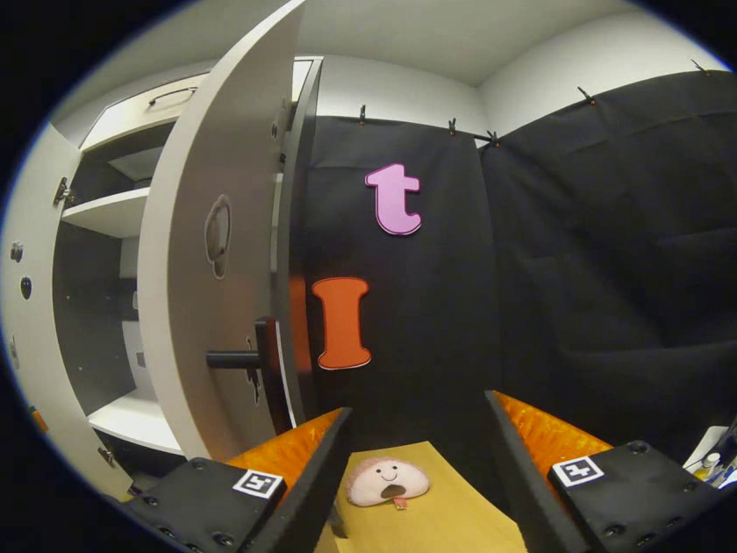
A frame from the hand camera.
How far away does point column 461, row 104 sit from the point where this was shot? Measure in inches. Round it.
About 62 inches from the camera.
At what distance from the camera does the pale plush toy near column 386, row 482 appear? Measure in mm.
Estimated at 556 millimeters.
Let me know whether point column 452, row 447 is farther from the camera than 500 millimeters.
yep
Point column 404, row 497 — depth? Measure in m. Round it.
Estimated at 0.54 meters.
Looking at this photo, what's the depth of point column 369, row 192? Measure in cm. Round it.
Somewhere near 93 centimeters.
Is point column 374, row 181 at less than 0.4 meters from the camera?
nope
